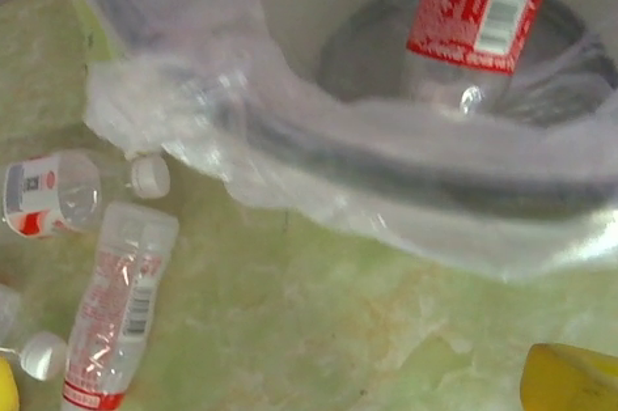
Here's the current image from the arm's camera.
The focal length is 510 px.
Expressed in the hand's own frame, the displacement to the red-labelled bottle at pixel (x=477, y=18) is ten centimetres to the right, four centimetres up and eighteen centimetres forward.
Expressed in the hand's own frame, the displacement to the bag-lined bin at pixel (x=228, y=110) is one centimetre to the left, four centimetres up and four centimetres forward.
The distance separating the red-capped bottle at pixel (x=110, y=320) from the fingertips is twenty-eight centimetres.
